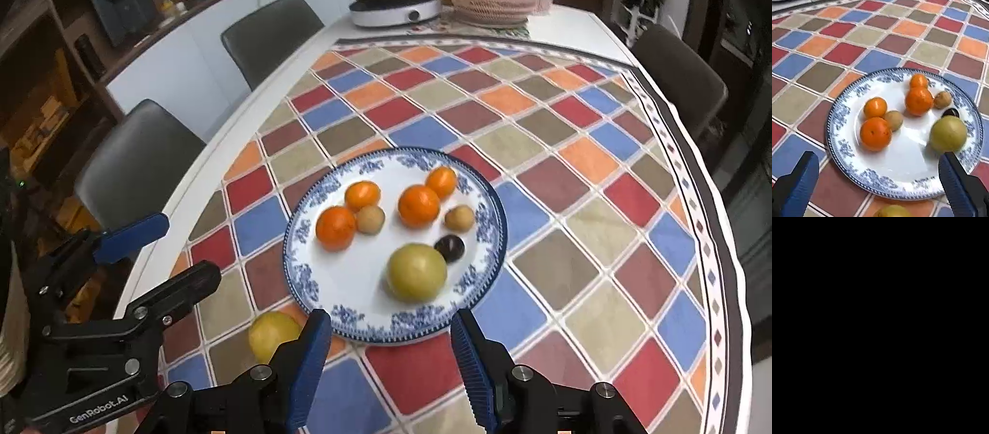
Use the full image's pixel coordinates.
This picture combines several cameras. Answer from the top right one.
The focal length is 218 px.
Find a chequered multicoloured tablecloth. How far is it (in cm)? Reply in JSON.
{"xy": [846, 50], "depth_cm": 43.0}
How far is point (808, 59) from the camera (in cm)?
41.2
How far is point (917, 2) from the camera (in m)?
0.599
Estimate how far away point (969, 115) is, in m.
0.298
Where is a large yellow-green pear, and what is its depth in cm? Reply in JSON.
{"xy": [948, 133], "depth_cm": 24.3}
